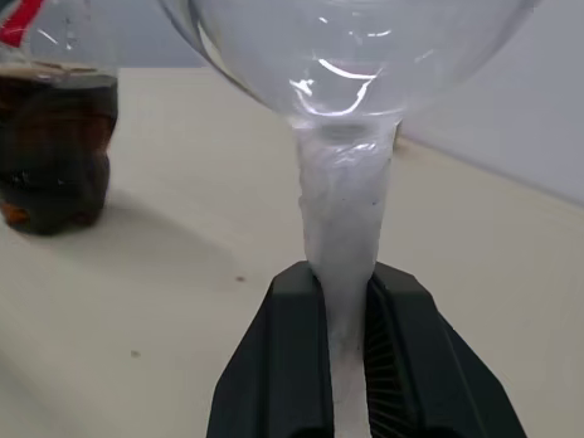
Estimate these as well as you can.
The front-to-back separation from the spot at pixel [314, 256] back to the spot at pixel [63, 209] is 190 millimeters.
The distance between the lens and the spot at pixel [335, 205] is 82 millimeters.
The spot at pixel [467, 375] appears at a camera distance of 66 millimeters.
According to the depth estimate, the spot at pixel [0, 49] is 248 millimeters from the camera.
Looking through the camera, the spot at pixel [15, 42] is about 249 millimeters away.
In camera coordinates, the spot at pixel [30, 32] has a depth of 252 millimeters.
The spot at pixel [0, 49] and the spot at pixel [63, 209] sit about 88 millimeters from each other.
